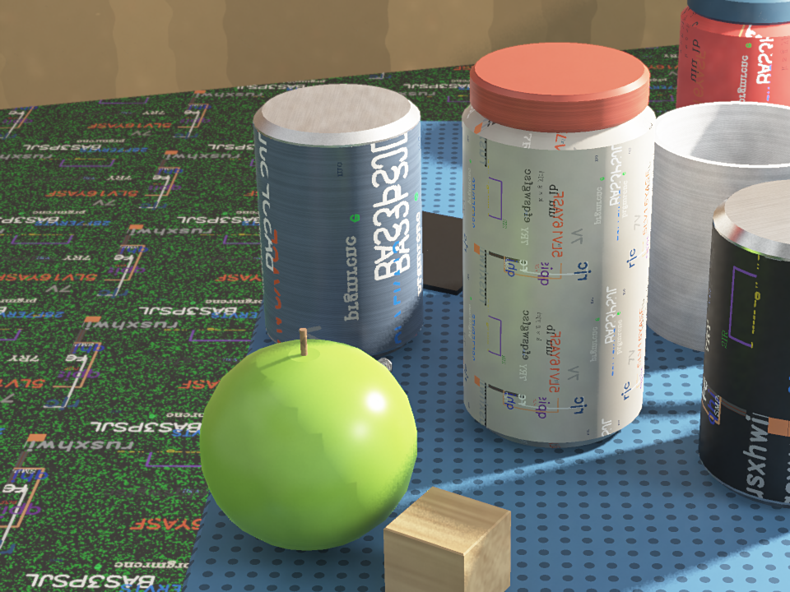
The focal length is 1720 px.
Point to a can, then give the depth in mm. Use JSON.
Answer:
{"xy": [341, 215], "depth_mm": 745}

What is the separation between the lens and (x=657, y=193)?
775 millimetres

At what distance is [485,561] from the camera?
59.7cm

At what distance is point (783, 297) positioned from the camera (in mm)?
623

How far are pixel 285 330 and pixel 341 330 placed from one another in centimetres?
2.8

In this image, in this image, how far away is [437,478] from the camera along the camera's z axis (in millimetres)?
687

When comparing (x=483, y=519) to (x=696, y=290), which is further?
(x=696, y=290)

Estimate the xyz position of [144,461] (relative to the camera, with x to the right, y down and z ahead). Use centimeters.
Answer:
(-35.2, 23.3, 242.1)

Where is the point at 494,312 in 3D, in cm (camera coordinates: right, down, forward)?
(4.0, 0.7, 68.6)

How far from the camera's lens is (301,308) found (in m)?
0.769

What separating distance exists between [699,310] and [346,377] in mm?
222

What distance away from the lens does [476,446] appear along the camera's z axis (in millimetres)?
709

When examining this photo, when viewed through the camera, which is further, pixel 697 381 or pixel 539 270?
pixel 697 381

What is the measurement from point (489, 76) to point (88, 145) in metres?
3.007

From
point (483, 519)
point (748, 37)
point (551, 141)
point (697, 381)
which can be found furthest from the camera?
point (748, 37)

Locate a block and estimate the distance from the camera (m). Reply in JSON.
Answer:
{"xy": [448, 546], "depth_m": 0.586}

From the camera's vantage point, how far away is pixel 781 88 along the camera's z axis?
0.937 metres

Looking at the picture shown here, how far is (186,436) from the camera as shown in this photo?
2.483 meters

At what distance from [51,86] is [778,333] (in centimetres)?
334.3
